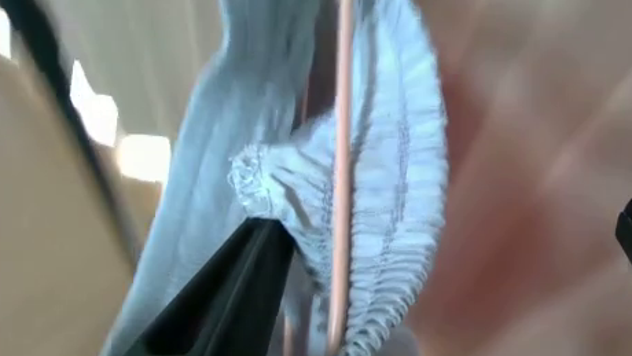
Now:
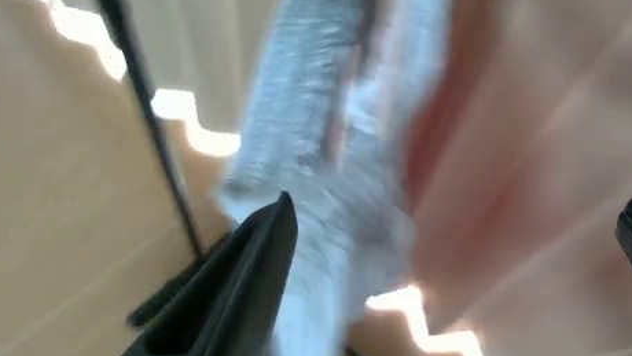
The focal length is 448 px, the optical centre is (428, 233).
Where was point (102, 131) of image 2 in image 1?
[74, 188]
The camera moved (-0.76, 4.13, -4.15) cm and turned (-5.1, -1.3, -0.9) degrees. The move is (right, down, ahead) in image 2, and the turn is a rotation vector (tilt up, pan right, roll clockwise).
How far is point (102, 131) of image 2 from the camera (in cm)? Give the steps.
In image 1: (74, 188)
Lens distortion: too large to triangulate
Depth by eye: about 114.4 cm
